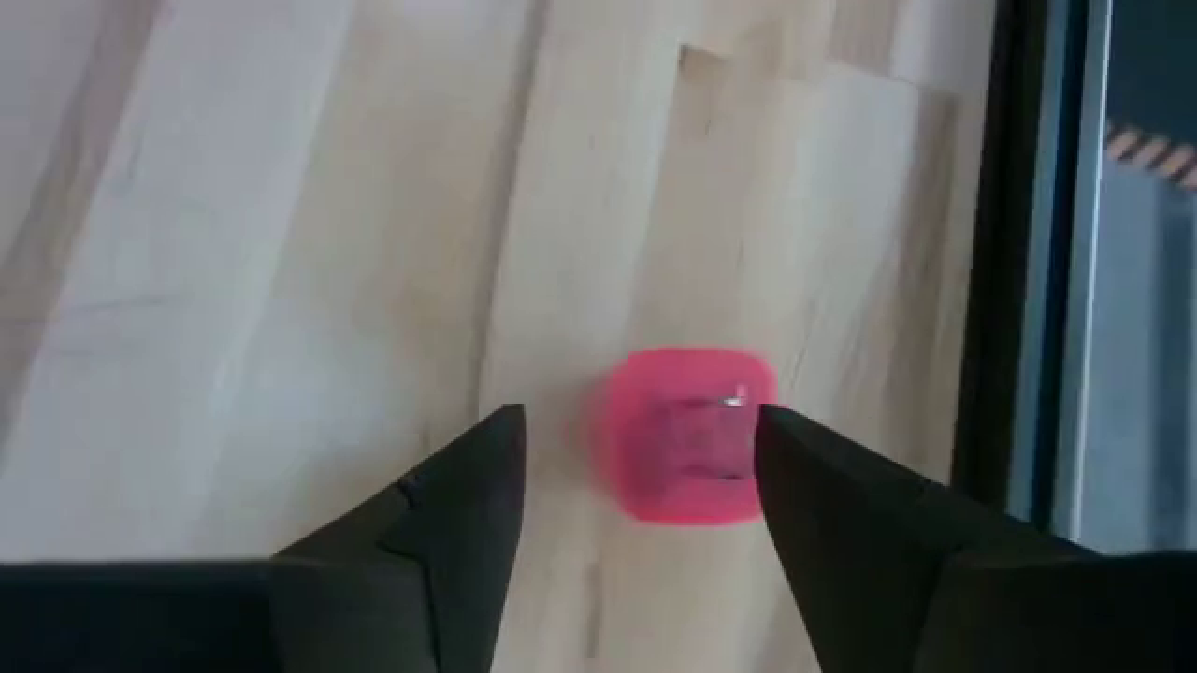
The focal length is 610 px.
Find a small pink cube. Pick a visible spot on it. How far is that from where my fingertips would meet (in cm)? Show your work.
Where the fingertips would meet: at (655, 435), depth ≈ 10.9 cm
Small pink cube: at (683, 395), depth ≈ 14.0 cm
Forward = object depth - fingertip depth = 14.0 - 10.9 = 3.1 cm
Right of the fingertips ≈ 0.9 cm
Down from the fingertips ≈ -0.4 cm
Distance = sqrt(forward^2 + right^2 + down^2) = sqrt(3.1^2 + 0.9^2 + (-0.4)^2) = 3.3 cm
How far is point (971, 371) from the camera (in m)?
0.170
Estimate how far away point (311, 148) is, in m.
0.152
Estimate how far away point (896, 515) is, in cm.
6.7
